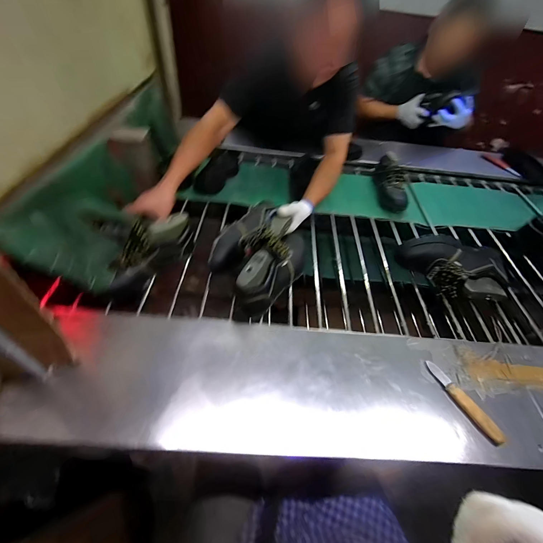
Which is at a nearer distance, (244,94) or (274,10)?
(274,10)

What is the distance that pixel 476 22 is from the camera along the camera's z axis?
115.6cm

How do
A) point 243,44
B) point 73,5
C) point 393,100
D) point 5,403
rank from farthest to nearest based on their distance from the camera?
point 393,100, point 243,44, point 73,5, point 5,403

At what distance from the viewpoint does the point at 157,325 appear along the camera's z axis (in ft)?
1.999

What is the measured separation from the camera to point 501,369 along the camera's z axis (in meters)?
0.592

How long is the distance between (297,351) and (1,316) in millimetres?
481

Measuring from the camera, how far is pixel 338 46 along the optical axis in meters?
0.733

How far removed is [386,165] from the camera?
1.002m

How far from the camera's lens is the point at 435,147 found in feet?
5.218

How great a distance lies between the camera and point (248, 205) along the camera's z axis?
920 millimetres

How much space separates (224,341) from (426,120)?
1.453 metres

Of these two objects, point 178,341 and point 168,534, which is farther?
point 168,534

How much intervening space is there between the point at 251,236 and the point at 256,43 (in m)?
0.895

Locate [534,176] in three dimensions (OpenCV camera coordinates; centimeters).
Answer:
(114.6, -41.4, 122.0)

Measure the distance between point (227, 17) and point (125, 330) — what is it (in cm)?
119.4

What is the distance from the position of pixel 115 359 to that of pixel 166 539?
706 mm

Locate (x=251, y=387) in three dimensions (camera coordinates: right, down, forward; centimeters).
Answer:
(-3.8, 21.8, 52.7)

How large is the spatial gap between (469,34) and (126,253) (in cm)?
165.3

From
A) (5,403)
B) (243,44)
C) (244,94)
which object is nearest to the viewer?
(5,403)

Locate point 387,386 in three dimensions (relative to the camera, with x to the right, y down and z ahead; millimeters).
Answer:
(224, 224, 543)

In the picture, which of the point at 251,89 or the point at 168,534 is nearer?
the point at 168,534

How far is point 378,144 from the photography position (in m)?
1.308

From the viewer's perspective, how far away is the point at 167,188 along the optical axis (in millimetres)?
753
